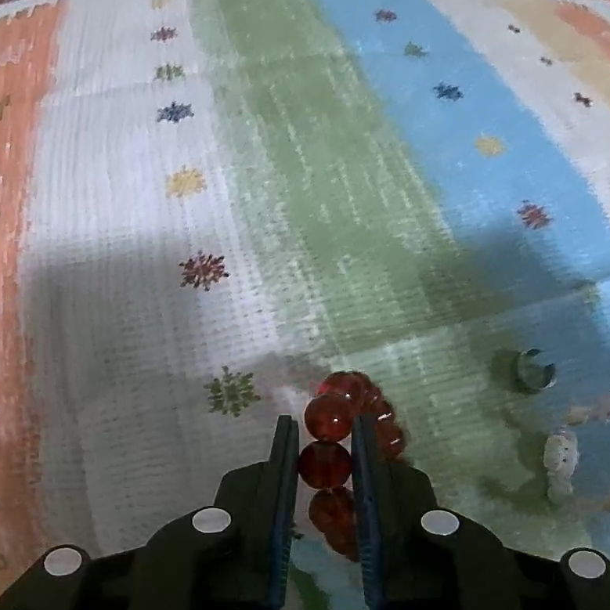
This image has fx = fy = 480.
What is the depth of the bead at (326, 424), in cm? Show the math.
Physical size ≈ 1.4 cm
Endpoints: (322, 441), (335, 394)
Size in the image = √((335 - 322)² + (441 - 394)²) = 49 px
Depth = focal length · physical size / size in the image = 480 · 1.4 / 49 = 13.7 cm
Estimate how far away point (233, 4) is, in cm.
34.7
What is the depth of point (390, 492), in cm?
8.7
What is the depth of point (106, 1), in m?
0.341
